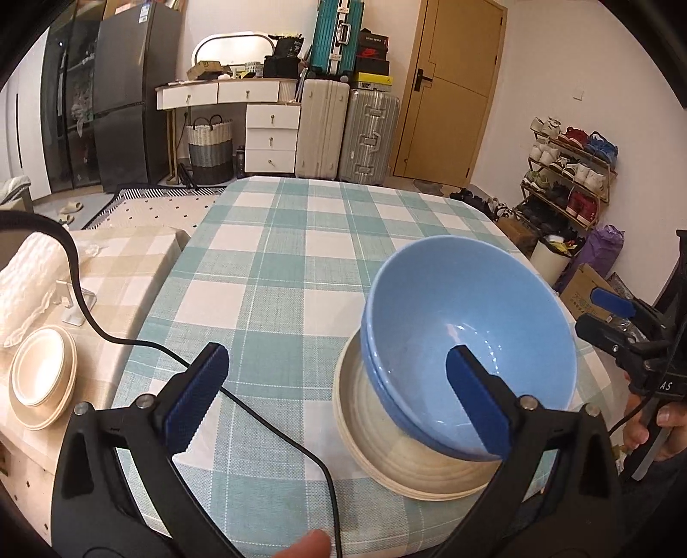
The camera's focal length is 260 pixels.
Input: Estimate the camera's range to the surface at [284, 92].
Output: 173 centimeters
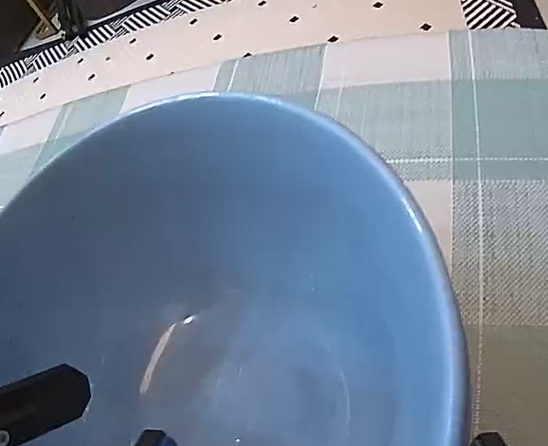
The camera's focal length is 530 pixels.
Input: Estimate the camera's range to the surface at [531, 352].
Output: 19 centimeters
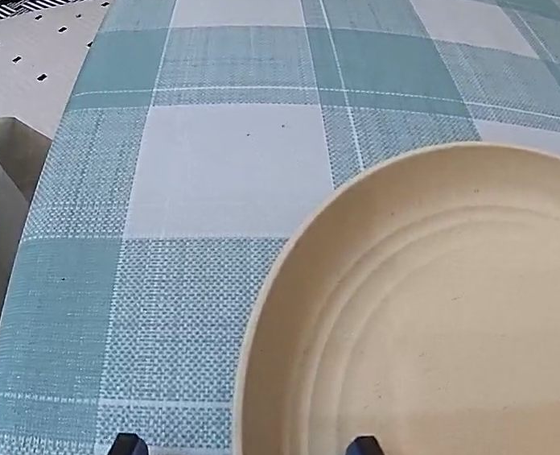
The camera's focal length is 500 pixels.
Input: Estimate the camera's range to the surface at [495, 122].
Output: 27 centimeters
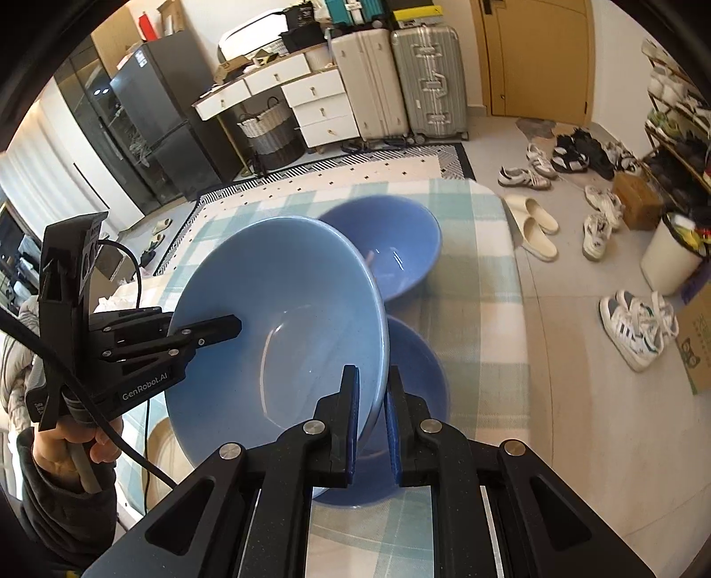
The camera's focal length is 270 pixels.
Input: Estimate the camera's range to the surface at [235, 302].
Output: 21 centimeters
